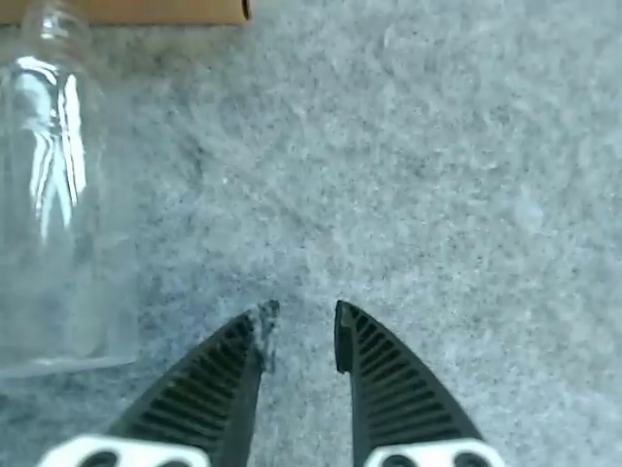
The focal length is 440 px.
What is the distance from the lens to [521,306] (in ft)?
0.490

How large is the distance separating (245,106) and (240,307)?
72 mm

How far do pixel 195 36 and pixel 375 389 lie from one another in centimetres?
13.9

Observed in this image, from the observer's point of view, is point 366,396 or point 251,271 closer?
point 366,396

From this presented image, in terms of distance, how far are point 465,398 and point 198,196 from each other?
110mm

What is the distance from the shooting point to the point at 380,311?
14.6 cm

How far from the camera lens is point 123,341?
0.450ft

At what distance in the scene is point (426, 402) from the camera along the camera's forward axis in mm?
92

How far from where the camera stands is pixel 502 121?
16.5cm

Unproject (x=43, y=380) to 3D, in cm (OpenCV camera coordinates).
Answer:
(-8.4, 4.4, 13.3)

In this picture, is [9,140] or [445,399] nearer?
[445,399]

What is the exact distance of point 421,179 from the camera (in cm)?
15.7

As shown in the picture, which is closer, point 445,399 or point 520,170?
point 445,399

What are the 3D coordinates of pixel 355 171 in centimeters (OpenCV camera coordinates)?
(1.2, -2.2, 15.6)

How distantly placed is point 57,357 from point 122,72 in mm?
99

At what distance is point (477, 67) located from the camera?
0.170m

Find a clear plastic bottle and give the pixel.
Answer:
[53, 186]

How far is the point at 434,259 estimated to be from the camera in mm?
151
